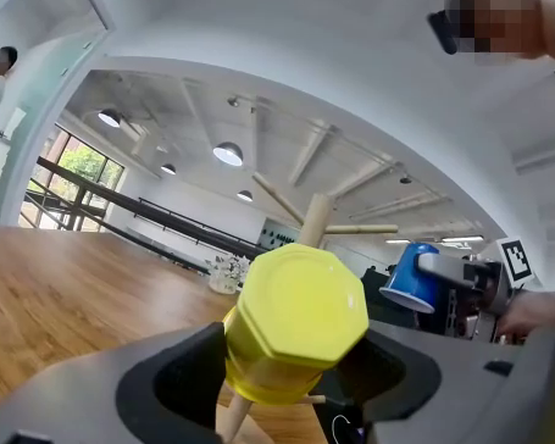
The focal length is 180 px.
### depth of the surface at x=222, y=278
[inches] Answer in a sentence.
From where the picture was taken, the surface at x=222, y=278 is about 29.3 inches away.

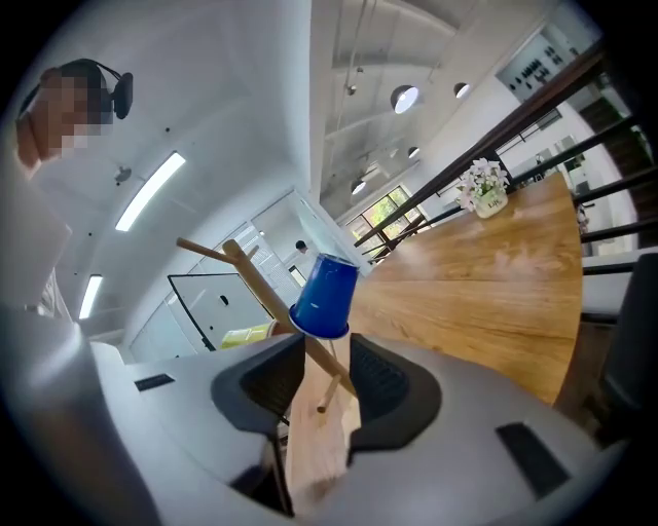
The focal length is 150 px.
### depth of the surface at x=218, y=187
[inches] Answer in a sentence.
From where the picture was taken, the surface at x=218, y=187 is about 90.7 inches away.

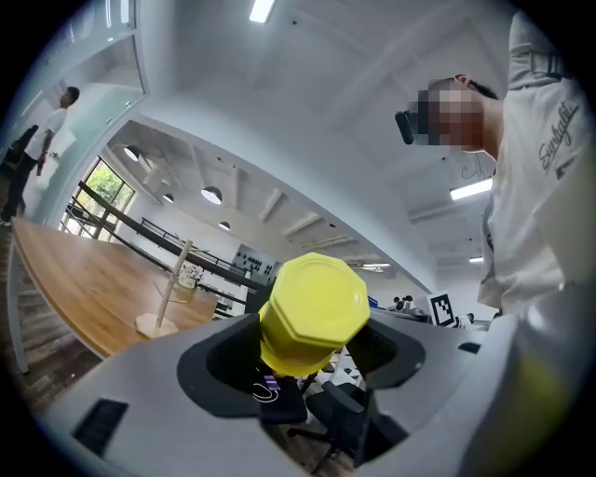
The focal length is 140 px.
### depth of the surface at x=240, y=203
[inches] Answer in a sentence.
From where the picture was taken, the surface at x=240, y=203 is about 231.2 inches away.

